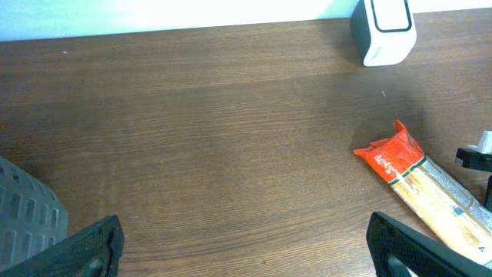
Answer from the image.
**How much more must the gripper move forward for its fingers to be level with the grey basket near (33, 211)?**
0.127 m

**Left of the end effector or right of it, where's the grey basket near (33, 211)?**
left

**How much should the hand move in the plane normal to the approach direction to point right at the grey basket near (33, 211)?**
left: 0.223 m, then down: 0.110 m

